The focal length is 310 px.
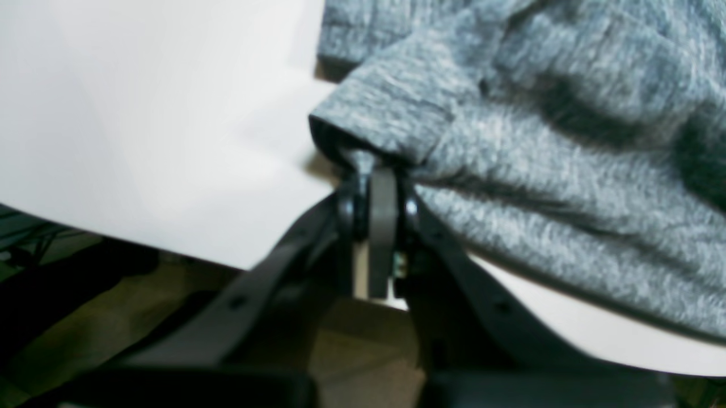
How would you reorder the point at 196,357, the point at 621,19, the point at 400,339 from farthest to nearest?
the point at 400,339, the point at 621,19, the point at 196,357

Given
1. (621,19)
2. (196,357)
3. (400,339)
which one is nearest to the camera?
(196,357)

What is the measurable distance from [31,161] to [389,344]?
3.082 ft

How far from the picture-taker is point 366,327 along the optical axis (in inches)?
36.35

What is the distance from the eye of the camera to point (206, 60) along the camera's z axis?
10.8 cm

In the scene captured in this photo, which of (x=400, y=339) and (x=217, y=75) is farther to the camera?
(x=400, y=339)

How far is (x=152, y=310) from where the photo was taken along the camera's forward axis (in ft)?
2.79

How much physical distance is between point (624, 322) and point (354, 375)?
0.96 meters

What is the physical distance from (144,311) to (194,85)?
0.99 metres

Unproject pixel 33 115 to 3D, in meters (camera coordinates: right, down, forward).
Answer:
(-0.125, -0.034, 0.112)

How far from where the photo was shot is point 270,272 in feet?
0.23

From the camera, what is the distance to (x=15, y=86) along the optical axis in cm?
11.1

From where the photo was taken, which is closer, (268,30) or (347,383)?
(268,30)

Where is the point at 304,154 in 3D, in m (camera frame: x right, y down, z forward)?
(-0.023, -0.019, 0.113)

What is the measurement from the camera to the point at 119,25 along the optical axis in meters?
0.11

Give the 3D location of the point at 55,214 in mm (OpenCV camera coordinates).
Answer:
(-123, 3, 119)

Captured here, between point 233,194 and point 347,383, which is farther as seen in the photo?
point 347,383

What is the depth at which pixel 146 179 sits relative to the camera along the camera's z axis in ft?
0.38

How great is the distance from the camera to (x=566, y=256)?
0.12 meters

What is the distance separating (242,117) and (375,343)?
931mm

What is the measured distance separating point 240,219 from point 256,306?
0.06m

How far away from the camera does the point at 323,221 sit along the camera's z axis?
9.3 cm
